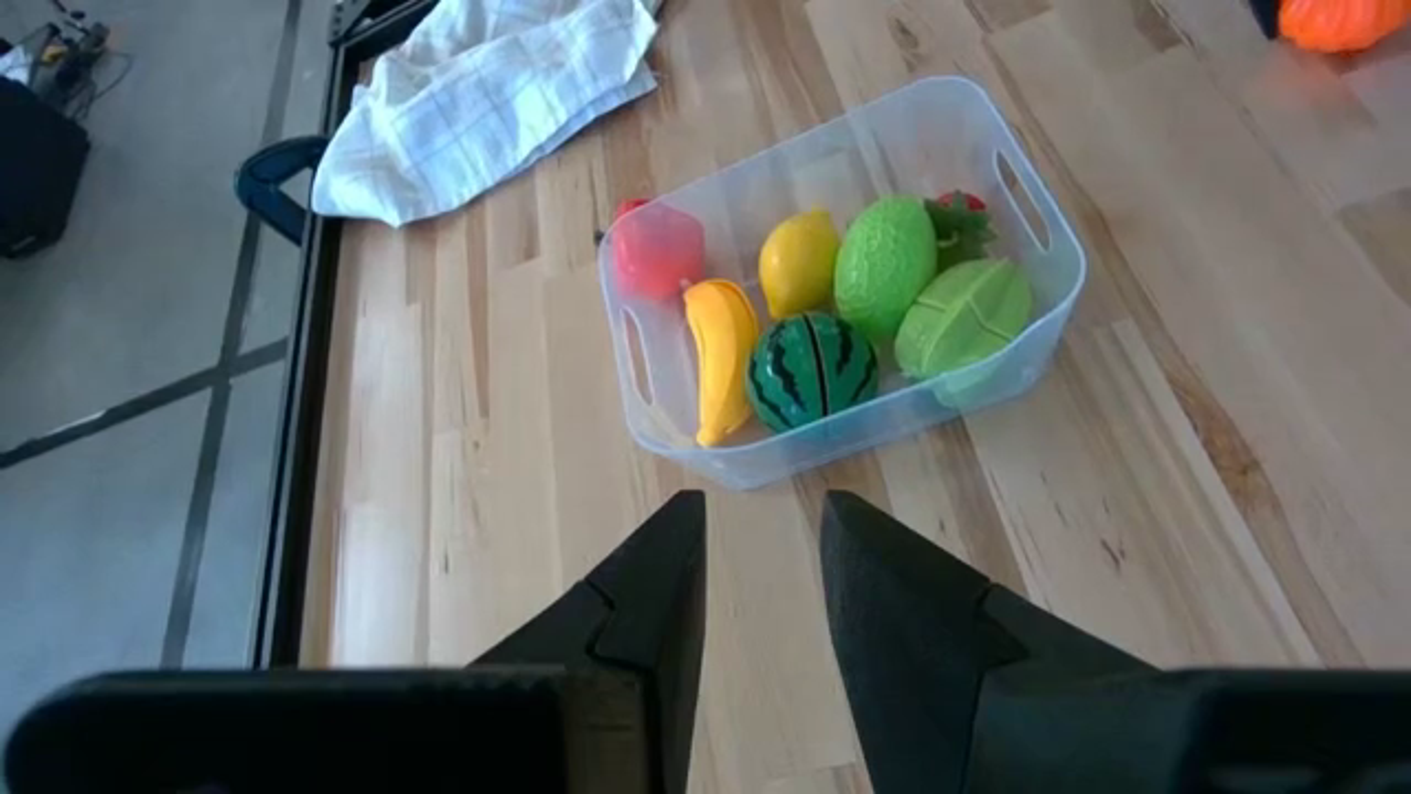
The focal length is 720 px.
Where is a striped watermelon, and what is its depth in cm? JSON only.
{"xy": [812, 371], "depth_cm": 32.6}
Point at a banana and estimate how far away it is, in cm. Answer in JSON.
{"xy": [717, 353], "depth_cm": 35.3}
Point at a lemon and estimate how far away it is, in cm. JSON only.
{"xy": [801, 261], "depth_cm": 35.7}
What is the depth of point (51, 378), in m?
2.383
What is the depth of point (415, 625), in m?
0.404
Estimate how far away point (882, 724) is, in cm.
8.0
